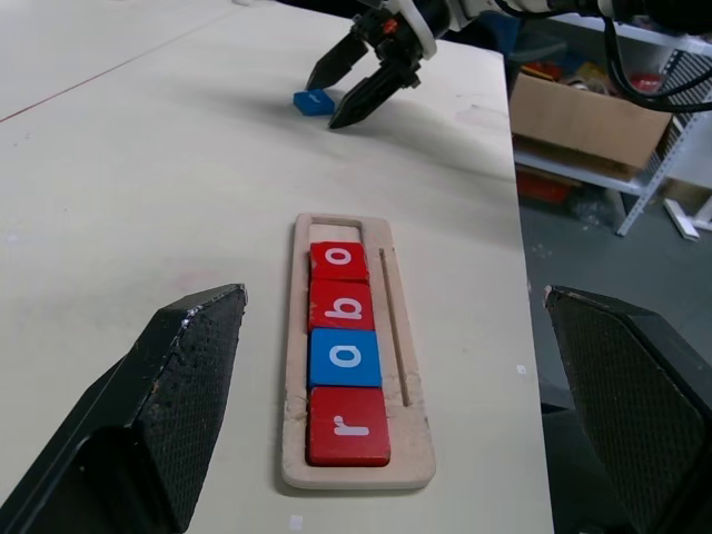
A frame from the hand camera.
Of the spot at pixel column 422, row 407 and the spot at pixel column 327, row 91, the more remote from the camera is the spot at pixel column 327, row 91.
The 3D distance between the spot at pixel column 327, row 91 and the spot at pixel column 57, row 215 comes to 0.295 metres.
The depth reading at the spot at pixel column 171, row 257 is 0.252 metres.
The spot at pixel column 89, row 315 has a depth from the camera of 0.212 metres.
